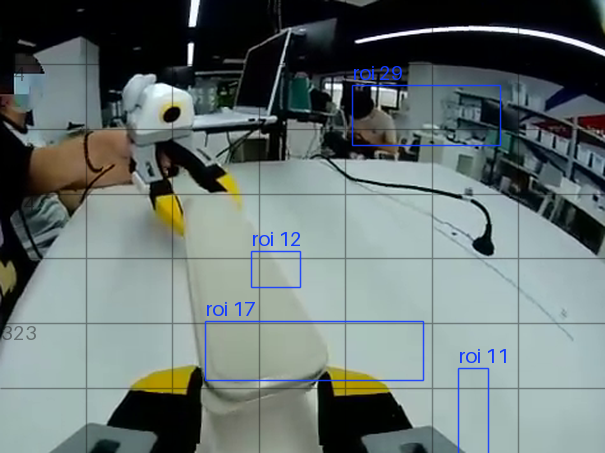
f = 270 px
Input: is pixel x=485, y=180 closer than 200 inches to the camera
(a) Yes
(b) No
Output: (a) Yes
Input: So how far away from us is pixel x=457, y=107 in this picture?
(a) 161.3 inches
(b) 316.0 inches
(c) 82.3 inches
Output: (a) 161.3 inches
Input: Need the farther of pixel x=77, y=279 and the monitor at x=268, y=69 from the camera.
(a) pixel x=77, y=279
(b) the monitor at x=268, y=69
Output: (b) the monitor at x=268, y=69
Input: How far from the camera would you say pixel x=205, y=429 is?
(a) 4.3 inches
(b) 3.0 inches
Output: (a) 4.3 inches
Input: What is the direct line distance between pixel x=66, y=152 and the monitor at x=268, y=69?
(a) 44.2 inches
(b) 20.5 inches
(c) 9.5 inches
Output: (b) 20.5 inches
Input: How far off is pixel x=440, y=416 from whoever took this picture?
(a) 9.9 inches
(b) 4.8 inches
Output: (b) 4.8 inches
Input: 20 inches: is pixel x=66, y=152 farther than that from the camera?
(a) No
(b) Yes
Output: (a) No
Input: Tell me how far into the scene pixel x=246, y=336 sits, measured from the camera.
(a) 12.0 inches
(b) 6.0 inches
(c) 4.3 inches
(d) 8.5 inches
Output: (c) 4.3 inches
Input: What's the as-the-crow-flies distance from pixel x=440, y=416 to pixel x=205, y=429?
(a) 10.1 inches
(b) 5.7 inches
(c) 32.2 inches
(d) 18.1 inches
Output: (b) 5.7 inches
